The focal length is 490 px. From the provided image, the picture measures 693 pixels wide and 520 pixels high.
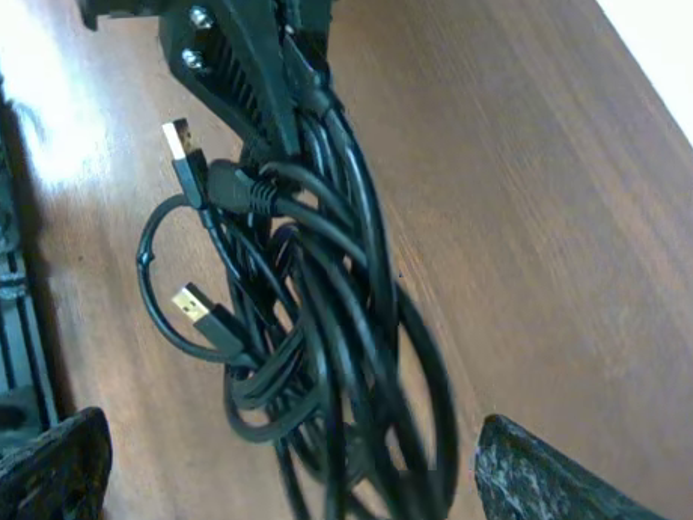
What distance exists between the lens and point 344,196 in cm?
14.2

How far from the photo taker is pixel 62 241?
17.87 inches

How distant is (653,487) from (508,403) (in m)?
0.151

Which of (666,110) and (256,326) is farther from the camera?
(666,110)

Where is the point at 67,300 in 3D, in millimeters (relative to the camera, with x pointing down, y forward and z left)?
(39, 438, 264)

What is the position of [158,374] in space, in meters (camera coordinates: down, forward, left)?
(0.105, 0.433, 0.172)

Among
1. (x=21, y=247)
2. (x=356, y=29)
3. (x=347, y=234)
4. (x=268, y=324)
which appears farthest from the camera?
(x=356, y=29)

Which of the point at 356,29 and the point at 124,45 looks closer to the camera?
the point at 124,45

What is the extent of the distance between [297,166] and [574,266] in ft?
1.539

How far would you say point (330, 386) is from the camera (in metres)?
0.133

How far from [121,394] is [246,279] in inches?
12.30

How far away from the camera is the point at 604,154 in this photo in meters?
0.598

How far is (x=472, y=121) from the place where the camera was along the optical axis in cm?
58.1

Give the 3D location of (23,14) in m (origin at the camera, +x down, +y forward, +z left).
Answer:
(-0.284, 0.525, 0.373)

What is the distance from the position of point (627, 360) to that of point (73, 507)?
55.4 cm

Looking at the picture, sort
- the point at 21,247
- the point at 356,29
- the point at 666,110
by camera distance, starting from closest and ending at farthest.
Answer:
1. the point at 21,247
2. the point at 356,29
3. the point at 666,110

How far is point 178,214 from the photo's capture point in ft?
1.586

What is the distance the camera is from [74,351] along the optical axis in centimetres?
42.6

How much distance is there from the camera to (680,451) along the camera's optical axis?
0.499 m

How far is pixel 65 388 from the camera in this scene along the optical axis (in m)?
0.415

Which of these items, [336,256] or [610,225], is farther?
[610,225]

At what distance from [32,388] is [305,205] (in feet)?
1.224

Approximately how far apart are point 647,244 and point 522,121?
19.3cm
